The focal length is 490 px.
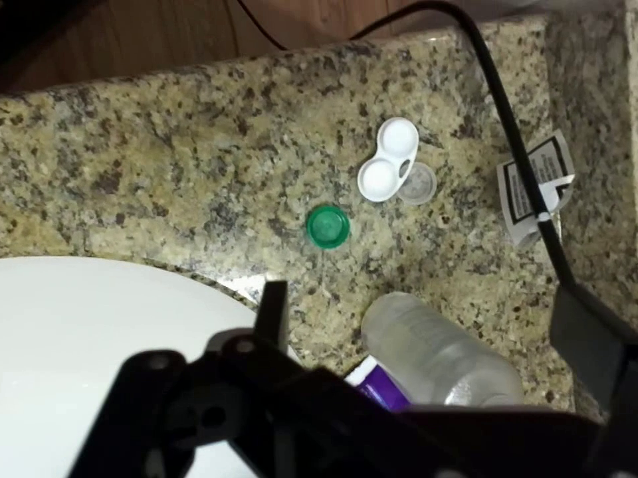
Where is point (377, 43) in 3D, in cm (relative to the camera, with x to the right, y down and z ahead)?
(4.2, -14.0, 34.7)

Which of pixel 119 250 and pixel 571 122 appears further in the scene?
pixel 571 122

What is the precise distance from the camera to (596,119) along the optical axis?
35.1cm

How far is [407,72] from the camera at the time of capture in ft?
1.161

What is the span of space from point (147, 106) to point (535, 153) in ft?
0.912

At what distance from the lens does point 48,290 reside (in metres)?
0.322

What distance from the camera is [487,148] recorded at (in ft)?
1.245

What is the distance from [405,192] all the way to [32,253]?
25.9 cm

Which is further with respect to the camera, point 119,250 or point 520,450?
point 119,250

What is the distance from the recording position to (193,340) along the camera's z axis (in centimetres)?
34.8

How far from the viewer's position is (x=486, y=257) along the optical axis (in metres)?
0.398

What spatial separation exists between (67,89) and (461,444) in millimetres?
315

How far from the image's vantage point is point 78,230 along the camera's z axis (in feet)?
1.062

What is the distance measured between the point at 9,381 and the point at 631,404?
0.359 m

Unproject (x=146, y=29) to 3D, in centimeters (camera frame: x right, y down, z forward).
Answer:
(-39.0, -47.6, 112.1)

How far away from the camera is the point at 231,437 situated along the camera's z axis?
11.7cm
